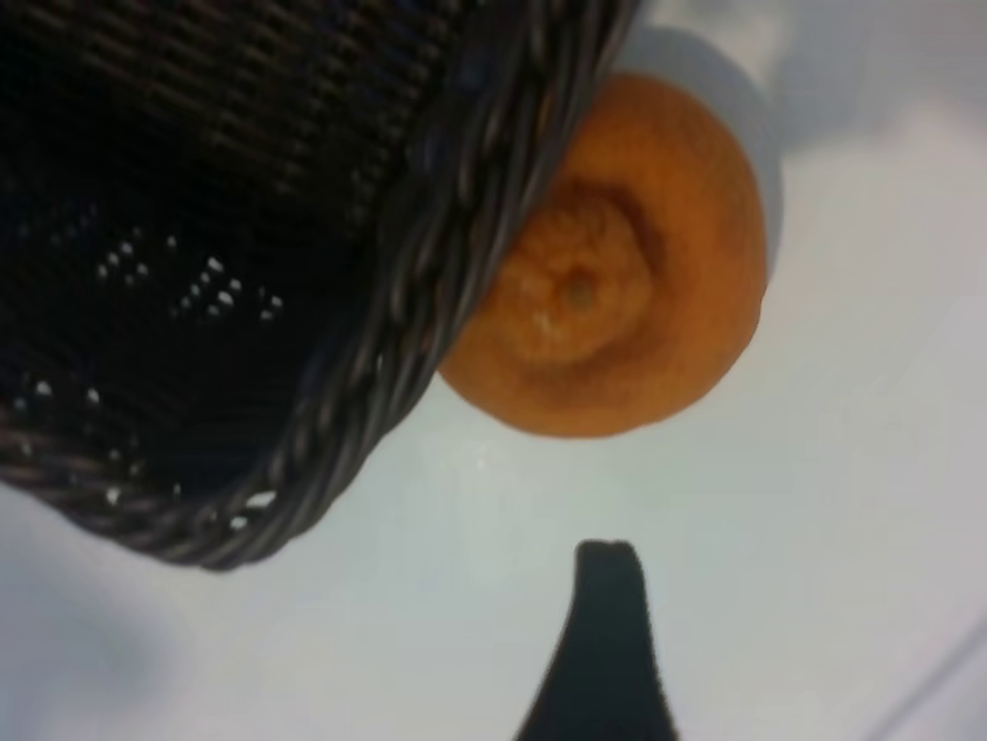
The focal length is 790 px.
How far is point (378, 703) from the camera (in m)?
0.28
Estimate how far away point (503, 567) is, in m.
0.26
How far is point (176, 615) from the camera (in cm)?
28.0
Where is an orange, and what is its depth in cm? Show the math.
Location: (617, 263)
Opposite edges: (549, 434), (726, 130)
Apparent size = sqrt((726 - 549)^2 + (434 - 130)^2) = 352 px
Actual size ≈ 9.0 cm
Depth = focal length * actual size / apparent size = 790 * 9.0 / 352 = 20.2 cm
